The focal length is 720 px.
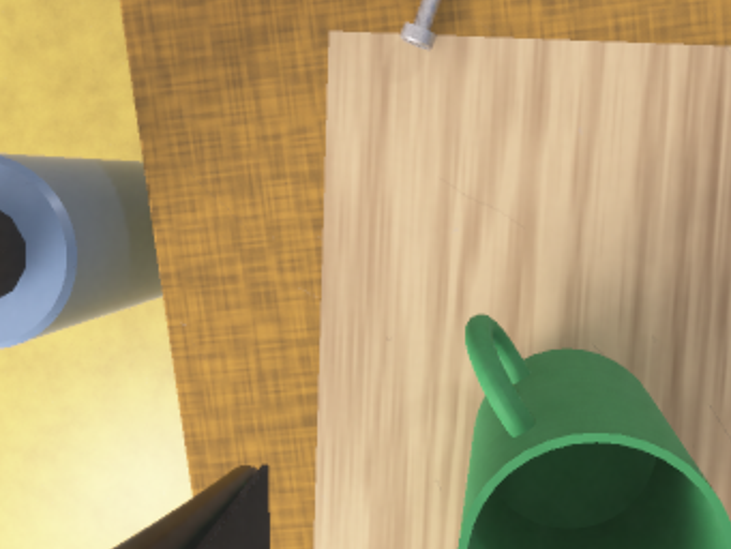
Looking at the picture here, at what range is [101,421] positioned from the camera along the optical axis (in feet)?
4.104

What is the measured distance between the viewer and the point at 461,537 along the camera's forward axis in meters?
0.227

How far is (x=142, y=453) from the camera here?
4.083ft

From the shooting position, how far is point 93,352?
4.062ft

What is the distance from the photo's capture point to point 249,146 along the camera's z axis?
34.1 cm

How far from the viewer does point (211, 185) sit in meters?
0.347

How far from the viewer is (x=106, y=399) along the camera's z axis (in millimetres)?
1245

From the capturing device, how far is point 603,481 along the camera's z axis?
12.74 inches

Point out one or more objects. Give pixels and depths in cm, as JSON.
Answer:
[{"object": "mug", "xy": [586, 526], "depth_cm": 32.8}]
